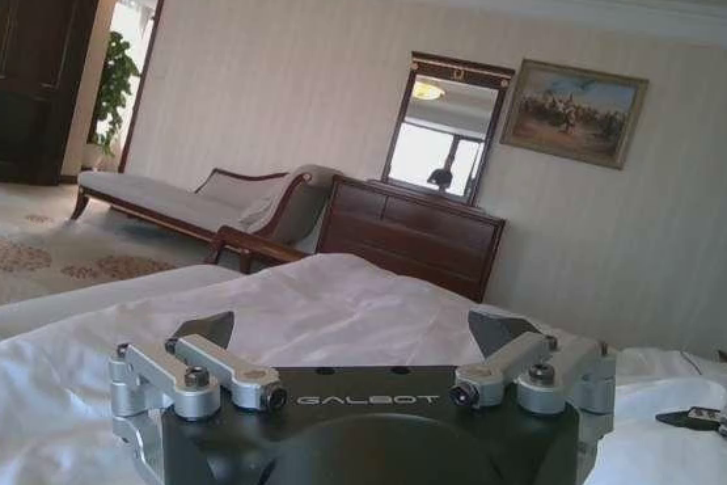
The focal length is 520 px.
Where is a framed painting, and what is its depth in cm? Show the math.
Position in the image: (567, 112)
Edge pixels: (513, 98), (634, 125)
Size in pixels = sqrt((634 - 513)^2 + (125 - 98)^2) = 124 px
True size: about 77.7 cm
Depth = focal length * true size / size in pixels = 520 * 77.7 / 124 = 325.8 cm
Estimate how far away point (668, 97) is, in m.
3.263
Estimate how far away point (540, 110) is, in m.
3.496
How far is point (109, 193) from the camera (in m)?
3.736
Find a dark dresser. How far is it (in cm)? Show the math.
Position in the image: (440, 241)
Edge pixels: (329, 208), (494, 260)
Size in pixels = sqrt((494 - 329)^2 + (260 - 208)^2) = 173 px
True size: about 110.6 cm
Depth = focal length * true size / size in pixels = 520 * 110.6 / 173 = 332.4 cm
